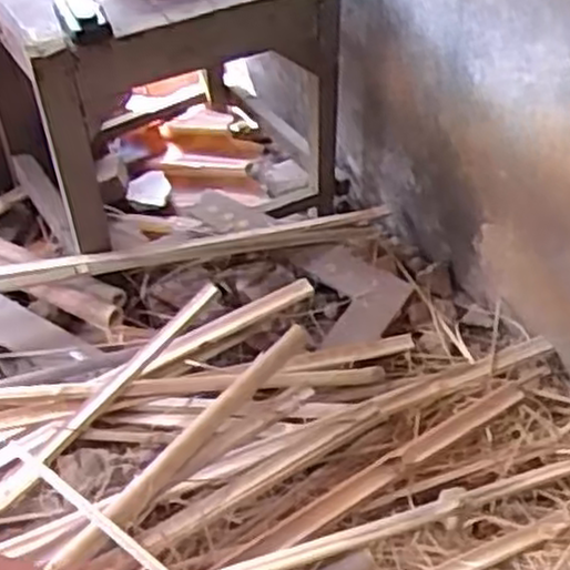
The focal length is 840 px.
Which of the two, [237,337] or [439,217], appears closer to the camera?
[237,337]

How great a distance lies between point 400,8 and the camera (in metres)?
1.149

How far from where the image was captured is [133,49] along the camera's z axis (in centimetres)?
108.6

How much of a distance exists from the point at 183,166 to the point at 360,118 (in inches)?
15.47

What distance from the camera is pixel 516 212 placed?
1.110 meters

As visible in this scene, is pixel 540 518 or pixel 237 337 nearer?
pixel 540 518

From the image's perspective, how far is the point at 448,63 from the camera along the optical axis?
1.100m

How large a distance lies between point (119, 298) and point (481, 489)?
0.604 metres

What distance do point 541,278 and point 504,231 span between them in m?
0.084

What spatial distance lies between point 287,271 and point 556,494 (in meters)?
0.545

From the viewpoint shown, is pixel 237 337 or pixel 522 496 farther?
pixel 237 337

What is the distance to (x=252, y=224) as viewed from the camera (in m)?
1.337

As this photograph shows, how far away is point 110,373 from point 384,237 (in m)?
0.508

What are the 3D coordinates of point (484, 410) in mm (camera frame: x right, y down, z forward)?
(257, 163, 1080)

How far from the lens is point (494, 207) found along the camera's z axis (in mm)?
1150

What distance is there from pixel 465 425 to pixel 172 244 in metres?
0.520

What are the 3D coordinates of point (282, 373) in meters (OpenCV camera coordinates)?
(-0.003, 0.116, 1.117)

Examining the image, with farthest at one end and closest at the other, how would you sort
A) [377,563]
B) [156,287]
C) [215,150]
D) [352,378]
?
[215,150]
[156,287]
[352,378]
[377,563]

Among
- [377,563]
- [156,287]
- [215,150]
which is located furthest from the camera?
[215,150]

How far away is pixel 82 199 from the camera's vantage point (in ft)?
4.047

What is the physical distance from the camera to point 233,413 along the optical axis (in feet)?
3.525

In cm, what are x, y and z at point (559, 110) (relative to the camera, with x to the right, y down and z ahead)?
(31.8, -20.3, 96.4)

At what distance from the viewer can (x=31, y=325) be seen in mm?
1268
